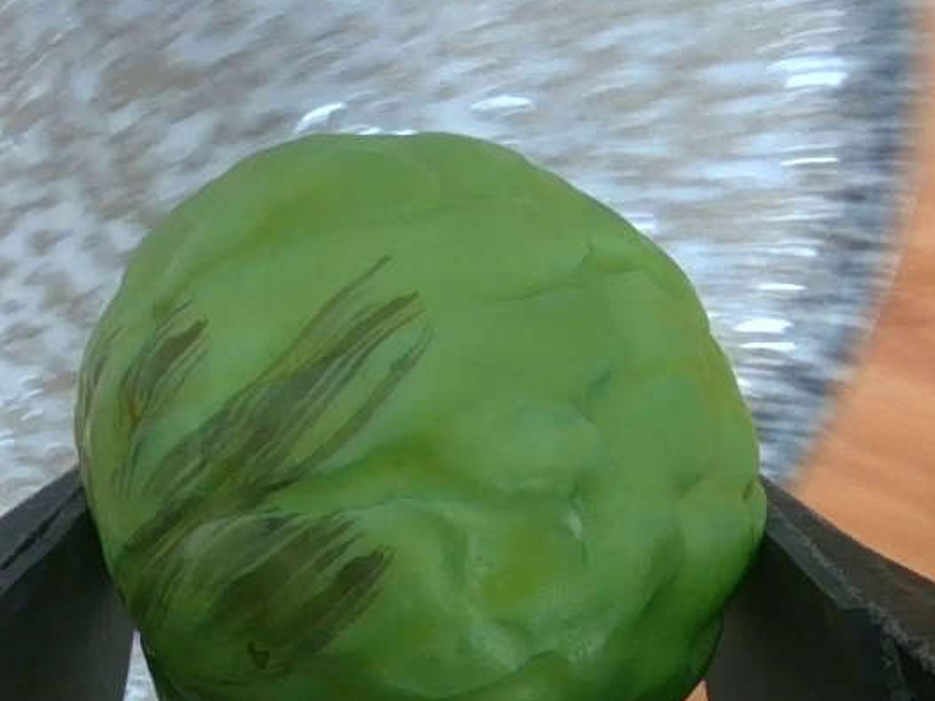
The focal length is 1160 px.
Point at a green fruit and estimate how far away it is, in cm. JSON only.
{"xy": [423, 488], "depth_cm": 9.0}
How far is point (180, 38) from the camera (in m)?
0.19
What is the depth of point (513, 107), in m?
0.21
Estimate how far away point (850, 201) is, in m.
0.23
